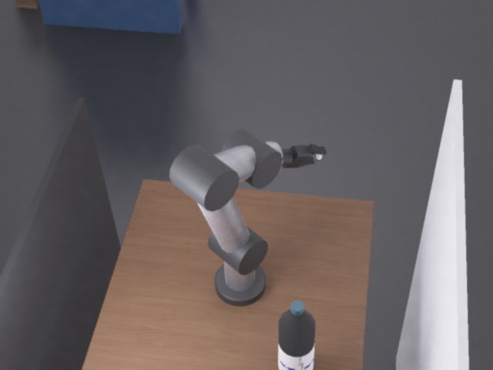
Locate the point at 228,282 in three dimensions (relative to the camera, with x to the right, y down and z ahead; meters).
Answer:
(-0.049, 0.266, 2.230)

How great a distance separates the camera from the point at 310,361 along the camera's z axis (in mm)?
2002

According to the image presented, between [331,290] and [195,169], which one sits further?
[331,290]

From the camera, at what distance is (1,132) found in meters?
4.054

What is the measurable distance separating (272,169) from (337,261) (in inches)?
16.80

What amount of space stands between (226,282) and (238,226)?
0.288 metres

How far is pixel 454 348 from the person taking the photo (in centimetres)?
162.0

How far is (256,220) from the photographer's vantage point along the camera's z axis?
2.443m

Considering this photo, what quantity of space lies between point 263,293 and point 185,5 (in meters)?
2.805

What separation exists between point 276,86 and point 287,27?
19.58 inches

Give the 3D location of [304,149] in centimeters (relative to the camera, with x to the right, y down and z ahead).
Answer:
(15.2, -9.4, 213.4)

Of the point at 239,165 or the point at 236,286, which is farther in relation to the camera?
the point at 236,286

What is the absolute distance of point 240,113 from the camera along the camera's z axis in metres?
4.087

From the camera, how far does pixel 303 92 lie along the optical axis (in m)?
4.178

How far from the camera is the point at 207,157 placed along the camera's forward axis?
183.3 centimetres

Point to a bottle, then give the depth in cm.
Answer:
(296, 338), 190.0 cm

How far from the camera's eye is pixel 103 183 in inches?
103.05

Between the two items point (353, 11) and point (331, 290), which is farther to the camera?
point (353, 11)
